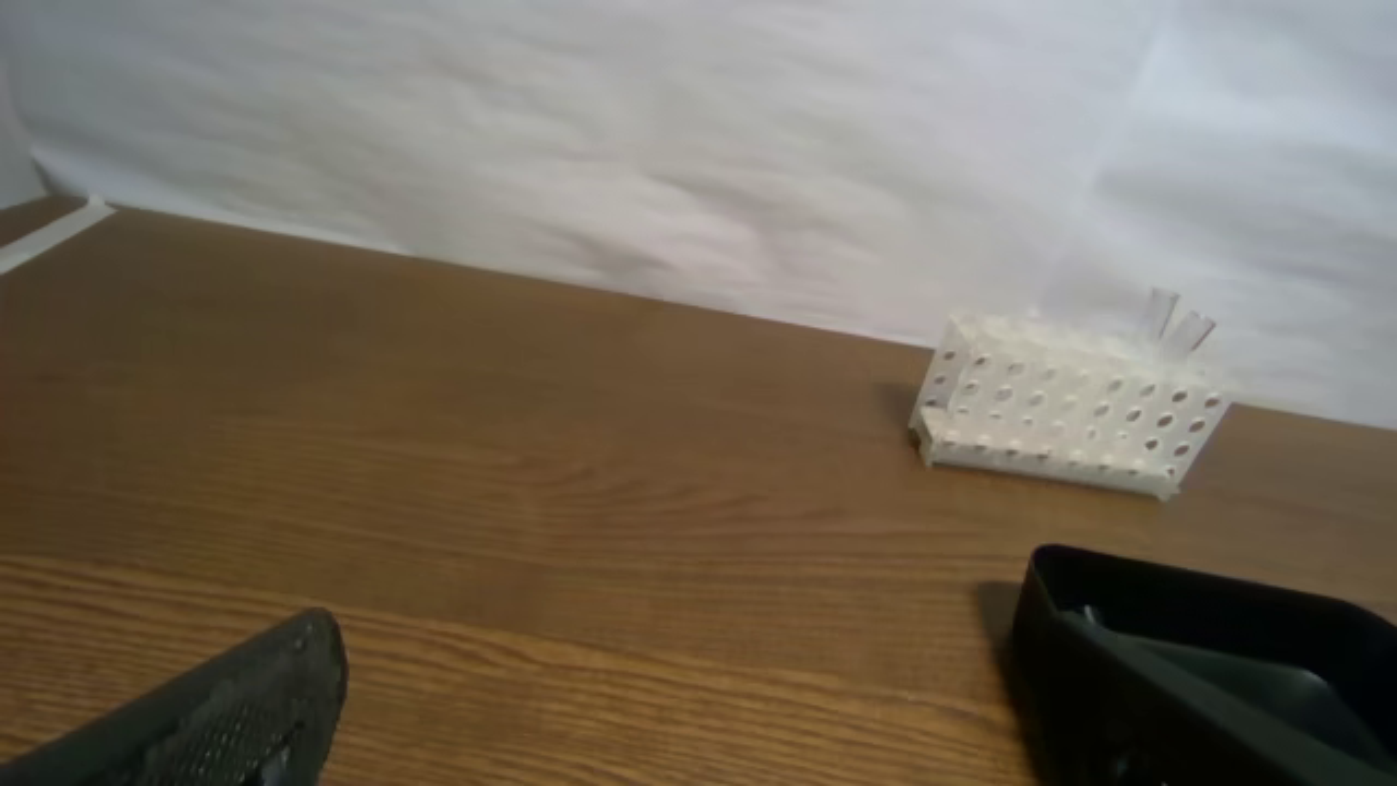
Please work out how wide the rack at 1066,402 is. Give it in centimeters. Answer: approx. 10.1cm
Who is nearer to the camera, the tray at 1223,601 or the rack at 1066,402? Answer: the tray
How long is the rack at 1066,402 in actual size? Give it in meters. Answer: approx. 0.189m
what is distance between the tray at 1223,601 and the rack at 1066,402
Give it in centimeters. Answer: approx. 14.9cm
